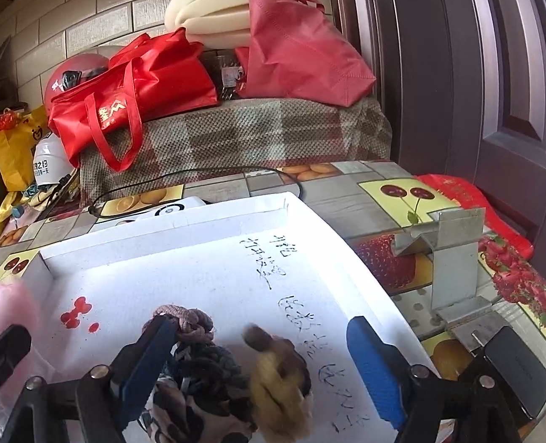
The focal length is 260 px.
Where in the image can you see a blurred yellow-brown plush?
[282, 392]

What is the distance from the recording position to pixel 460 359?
0.426 feet

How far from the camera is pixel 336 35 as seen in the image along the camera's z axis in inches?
17.43

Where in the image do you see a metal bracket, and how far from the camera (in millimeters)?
(448, 258), 168 millimeters

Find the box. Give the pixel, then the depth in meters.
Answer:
[162,275], 0.221 meters

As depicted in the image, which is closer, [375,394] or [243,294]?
[375,394]

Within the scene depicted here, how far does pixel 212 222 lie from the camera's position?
10.13 inches

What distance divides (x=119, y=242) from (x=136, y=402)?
21.3 cm

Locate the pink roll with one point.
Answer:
(6, 313)

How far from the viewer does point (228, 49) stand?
0.57 m

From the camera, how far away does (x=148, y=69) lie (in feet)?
1.35

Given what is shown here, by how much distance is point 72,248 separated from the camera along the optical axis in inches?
8.60

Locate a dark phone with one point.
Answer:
(515, 367)

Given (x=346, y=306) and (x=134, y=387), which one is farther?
(x=346, y=306)

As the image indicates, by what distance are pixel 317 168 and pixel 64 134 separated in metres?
0.57

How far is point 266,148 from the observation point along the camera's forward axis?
0.54 meters

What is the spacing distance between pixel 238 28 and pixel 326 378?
2.235 feet

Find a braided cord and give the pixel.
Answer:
(187, 321)

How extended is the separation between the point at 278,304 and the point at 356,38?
0.72 m

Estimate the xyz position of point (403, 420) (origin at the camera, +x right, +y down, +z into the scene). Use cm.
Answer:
(3.9, 5.6, 5.1)

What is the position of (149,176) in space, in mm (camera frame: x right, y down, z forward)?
(-275, -106, 532)

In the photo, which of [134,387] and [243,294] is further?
[243,294]

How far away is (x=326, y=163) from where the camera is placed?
0.46m
